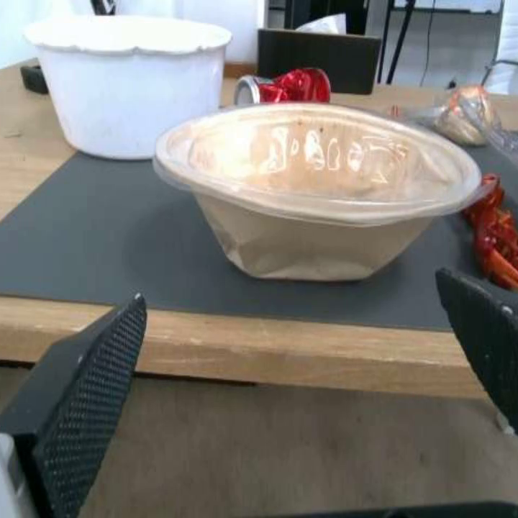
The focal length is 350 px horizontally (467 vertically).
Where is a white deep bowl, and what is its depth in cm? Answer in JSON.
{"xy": [126, 76], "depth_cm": 33.5}
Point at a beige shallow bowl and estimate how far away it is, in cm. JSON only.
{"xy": [378, 177], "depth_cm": 27.7}
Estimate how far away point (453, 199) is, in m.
0.198
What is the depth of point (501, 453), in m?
1.045
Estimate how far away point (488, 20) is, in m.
2.447
